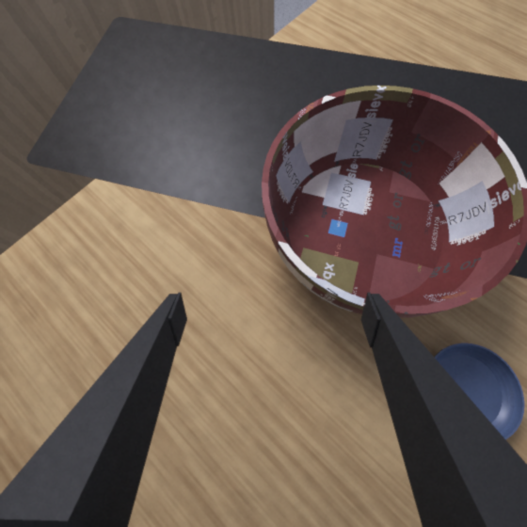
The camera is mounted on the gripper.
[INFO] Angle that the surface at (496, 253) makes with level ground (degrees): 85
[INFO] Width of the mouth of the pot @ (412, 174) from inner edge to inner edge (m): 0.166
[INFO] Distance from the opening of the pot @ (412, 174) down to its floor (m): 0.066
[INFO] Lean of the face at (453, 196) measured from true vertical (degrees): 23
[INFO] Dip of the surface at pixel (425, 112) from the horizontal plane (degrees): 87
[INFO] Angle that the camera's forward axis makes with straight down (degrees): 19
